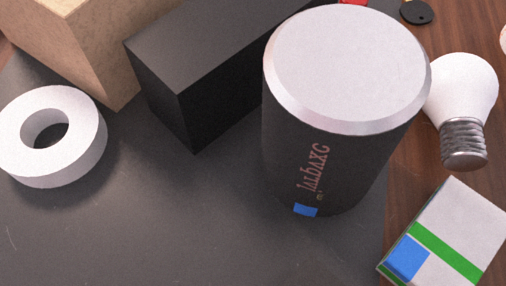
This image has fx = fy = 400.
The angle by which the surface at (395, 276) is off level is 90°.
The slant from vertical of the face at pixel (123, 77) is 0°.
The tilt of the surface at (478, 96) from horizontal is 27°.
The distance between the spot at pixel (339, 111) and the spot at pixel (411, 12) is 22.3 cm.
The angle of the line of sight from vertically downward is 29°.
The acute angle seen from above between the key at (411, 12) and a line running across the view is 76°.
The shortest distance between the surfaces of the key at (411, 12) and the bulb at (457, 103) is 6.2 cm.
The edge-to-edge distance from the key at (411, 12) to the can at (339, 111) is 12.1 cm.
